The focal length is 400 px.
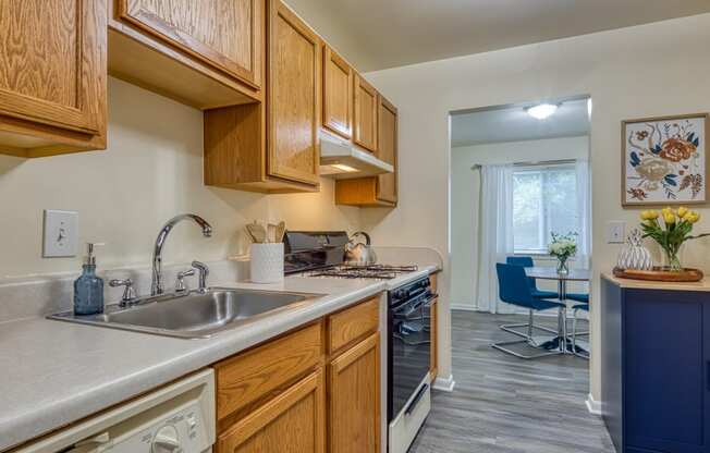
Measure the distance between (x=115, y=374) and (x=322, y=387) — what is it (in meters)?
0.74

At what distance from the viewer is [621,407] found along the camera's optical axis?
189cm

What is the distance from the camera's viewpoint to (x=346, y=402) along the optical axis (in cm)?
140

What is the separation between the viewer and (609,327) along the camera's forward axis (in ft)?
6.96

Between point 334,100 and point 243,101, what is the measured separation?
69cm

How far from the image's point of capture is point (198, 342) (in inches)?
31.4

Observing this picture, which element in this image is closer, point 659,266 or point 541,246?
point 659,266

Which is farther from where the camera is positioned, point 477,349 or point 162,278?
point 477,349

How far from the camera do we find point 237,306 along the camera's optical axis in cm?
148

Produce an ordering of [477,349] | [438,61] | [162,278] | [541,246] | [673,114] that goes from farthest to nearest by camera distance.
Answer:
[541,246], [477,349], [438,61], [673,114], [162,278]

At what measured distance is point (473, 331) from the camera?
4.23m

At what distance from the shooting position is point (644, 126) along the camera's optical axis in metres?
2.26

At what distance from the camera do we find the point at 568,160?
4828 mm

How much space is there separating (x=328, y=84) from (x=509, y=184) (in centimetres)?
378

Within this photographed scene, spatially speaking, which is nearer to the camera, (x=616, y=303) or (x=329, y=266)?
(x=616, y=303)

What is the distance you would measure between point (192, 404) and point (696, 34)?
9.73 ft

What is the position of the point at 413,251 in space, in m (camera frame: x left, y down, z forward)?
(-0.41, 0.17, 2.82)

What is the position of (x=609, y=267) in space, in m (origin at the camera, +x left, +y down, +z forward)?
(-1.48, 0.24, 2.32)

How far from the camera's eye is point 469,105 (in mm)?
2699

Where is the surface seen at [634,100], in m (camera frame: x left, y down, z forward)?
(-1.60, -0.72, 2.29)

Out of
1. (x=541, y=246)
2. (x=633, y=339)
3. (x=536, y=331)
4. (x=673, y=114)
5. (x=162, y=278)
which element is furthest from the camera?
(x=541, y=246)

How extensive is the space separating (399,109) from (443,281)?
4.20 ft

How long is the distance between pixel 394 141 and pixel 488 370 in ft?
6.19
